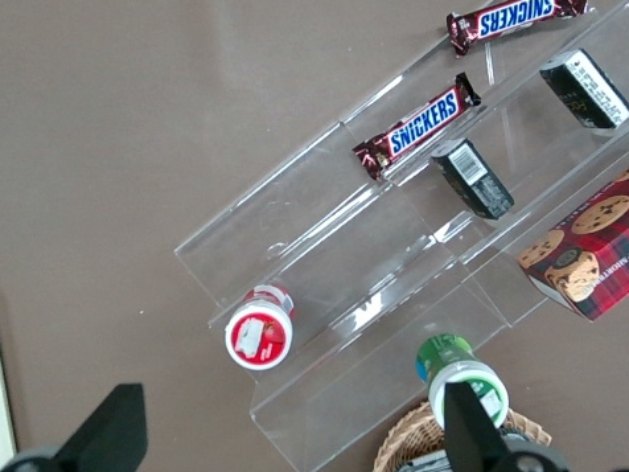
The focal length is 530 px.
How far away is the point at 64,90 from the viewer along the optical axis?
1.885 feet

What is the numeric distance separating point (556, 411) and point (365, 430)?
0.823 ft

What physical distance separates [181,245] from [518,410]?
432 mm

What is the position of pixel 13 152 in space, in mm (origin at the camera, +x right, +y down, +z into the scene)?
(-329, -92, 586)

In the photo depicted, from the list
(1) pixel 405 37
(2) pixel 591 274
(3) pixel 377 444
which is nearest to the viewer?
(2) pixel 591 274

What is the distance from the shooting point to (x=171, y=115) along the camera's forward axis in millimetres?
578

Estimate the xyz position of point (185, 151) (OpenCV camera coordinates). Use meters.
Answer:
(-0.143, -0.094, 0.583)

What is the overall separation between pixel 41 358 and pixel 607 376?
0.652m

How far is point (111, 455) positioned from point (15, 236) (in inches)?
21.98

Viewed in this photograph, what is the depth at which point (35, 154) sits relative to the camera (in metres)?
0.585

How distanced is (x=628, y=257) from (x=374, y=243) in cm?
28.0

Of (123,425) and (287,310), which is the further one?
(287,310)

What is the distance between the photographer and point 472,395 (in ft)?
0.436

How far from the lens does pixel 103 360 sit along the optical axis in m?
0.621

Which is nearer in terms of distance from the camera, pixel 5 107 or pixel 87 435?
pixel 87 435

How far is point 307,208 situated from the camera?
23.04 inches

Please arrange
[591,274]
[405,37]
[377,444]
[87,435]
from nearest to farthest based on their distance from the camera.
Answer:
[87,435]
[591,274]
[405,37]
[377,444]

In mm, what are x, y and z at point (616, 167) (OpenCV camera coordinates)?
(316, -72, 537)

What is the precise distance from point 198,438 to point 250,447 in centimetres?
6.1

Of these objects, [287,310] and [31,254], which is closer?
[287,310]

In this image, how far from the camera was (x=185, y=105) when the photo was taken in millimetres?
576

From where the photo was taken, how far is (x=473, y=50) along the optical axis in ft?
1.817

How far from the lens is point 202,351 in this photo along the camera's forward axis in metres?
0.618
